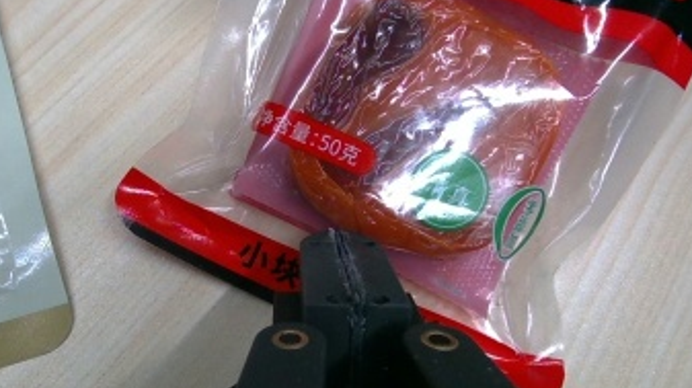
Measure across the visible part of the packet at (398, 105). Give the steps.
Real span ~ 13.3 cm
Opposite edges: (214, 27), (616, 198)
Apparent span = sqrt((616 - 214)**2 + (198 - 27)**2) = 437 px
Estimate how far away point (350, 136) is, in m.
0.097
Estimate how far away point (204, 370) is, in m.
0.107
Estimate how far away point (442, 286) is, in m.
0.101
